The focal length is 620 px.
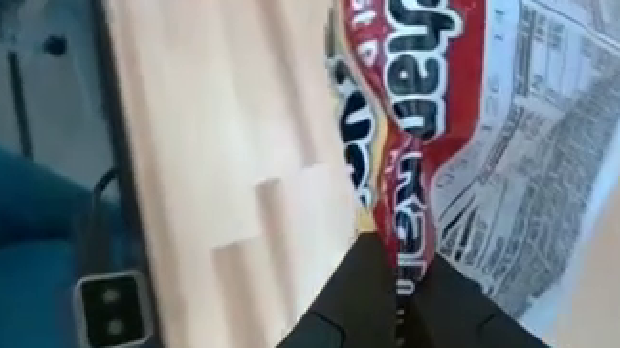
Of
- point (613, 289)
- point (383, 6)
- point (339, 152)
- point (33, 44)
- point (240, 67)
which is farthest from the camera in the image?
point (33, 44)

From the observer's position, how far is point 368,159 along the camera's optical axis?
0.09m

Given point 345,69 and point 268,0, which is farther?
point 268,0

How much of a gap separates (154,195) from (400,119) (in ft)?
1.04

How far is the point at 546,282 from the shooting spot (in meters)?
0.11

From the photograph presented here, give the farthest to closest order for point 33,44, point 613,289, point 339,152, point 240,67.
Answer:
point 33,44 > point 240,67 > point 339,152 > point 613,289

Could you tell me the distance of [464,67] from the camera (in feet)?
0.30

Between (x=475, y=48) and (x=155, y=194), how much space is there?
1.046 ft

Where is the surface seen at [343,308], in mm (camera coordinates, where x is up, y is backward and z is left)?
(-16, -76, -4)

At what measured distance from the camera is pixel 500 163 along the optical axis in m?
0.10

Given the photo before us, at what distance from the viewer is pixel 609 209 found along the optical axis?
0.23 meters

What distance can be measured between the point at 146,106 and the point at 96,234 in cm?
8.5

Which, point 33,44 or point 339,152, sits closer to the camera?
point 339,152

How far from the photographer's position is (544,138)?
0.343 ft

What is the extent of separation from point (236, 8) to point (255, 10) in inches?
0.59

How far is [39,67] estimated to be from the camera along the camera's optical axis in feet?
6.38

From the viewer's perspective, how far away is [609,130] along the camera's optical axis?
116mm

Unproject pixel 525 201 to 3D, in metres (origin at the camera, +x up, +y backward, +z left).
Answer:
(-0.005, -0.106, -0.037)

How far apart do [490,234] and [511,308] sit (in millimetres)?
17

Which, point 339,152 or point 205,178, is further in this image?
point 205,178

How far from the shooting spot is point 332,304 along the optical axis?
0.08m

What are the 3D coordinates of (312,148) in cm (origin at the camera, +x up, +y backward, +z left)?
(1.3, -31.1, -0.2)

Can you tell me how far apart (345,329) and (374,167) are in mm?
28
